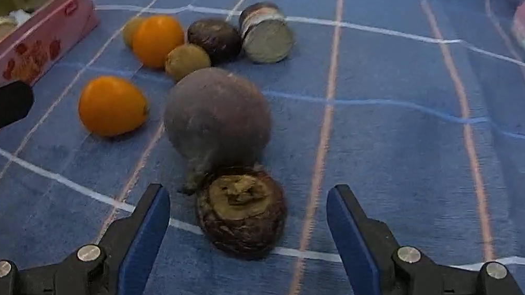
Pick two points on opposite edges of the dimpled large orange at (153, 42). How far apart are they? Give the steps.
Physical size ~ 3.7 cm
Opposite edges: (139, 60), (175, 18)
Size in the image = sqrt((175 - 139)**2 + (60 - 18)**2) = 55 px
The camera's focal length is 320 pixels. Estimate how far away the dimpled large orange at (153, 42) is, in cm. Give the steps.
Distance from the camera = focal length * physical size / size in the image = 320 * 3.7 / 55 = 21.5 cm
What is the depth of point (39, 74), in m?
0.223
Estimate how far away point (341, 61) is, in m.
0.211
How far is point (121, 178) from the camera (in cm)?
15.3
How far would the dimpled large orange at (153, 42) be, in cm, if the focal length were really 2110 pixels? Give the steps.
Distance from the camera = focal length * physical size / size in the image = 2110 * 3.7 / 55 = 141.9 cm
